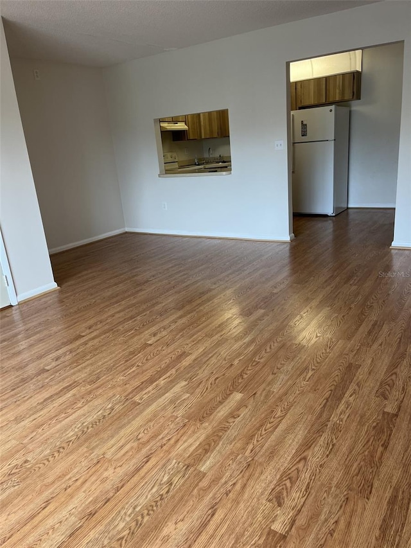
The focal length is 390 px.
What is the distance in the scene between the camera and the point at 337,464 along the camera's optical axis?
1.55m

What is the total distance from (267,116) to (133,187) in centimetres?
253

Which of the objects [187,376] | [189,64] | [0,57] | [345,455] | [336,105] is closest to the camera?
[345,455]

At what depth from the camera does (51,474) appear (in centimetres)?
162

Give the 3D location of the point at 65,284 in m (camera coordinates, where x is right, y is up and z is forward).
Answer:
(-1.49, -0.12, 4.09)

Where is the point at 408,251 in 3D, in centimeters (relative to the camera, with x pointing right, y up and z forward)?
(222, 25, 421)

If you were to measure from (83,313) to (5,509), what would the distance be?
1938mm

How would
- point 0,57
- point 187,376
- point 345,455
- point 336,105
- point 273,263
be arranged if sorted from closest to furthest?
1. point 345,455
2. point 187,376
3. point 0,57
4. point 273,263
5. point 336,105

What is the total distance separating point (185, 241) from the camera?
5.63 m

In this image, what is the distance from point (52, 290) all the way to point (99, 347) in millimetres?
1517

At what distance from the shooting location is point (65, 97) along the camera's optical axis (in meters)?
5.42

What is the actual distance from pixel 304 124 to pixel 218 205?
2100 mm

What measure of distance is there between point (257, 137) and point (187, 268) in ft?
6.31

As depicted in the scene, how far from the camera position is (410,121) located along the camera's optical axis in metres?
3.87

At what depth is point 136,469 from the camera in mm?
1612

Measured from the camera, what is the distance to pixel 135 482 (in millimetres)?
1542

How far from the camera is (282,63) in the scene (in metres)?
4.40

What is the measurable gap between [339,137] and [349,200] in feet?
4.18

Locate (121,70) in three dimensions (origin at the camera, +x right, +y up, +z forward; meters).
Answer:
(-1.22, 2.96, 5.62)

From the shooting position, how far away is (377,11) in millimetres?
3756

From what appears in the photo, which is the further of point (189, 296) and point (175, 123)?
point (175, 123)

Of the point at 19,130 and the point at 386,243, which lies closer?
the point at 19,130

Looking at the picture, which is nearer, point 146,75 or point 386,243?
point 386,243
